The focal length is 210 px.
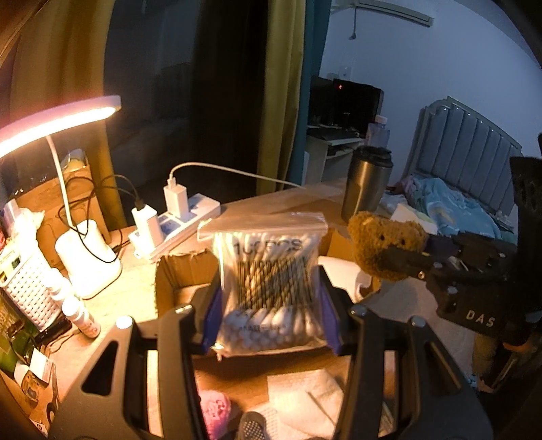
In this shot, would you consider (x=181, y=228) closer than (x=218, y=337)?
No

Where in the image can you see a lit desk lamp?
(85, 257)

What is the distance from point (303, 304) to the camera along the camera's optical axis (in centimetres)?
9.6

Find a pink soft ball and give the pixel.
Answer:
(215, 413)

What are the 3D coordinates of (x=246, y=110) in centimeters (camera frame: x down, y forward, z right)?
(-52.1, 89.4, -11.0)

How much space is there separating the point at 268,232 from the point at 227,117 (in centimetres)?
94.2

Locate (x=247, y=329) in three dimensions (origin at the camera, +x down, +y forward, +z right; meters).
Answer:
(0.052, 0.087, -0.010)

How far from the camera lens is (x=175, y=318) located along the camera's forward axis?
0.070m

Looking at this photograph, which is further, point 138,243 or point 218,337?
point 138,243

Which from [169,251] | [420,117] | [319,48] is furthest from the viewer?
[420,117]

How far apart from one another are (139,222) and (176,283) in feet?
0.375

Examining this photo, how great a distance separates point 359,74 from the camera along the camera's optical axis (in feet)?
4.838

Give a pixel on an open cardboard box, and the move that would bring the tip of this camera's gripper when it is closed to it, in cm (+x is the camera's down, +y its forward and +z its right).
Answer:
[175,270], offset (3.4, 12.1, -12.4)

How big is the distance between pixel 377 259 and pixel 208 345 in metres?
0.137

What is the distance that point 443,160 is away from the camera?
142.0 centimetres

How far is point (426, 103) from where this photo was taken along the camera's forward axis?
4.241 feet

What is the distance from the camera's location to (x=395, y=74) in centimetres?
131.2

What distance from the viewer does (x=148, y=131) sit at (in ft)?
1.992

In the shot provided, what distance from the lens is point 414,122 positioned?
1459 mm

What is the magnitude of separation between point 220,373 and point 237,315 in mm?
167
